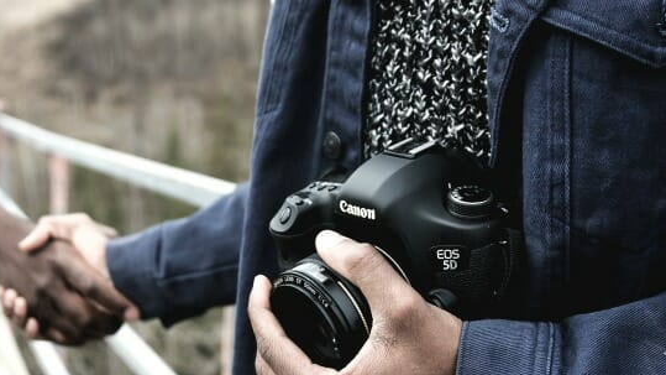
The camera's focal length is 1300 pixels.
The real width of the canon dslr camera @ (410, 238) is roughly 15.4 centimeters.
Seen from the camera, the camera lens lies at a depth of 80.1 centimeters.
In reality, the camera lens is 6.8 centimeters wide.
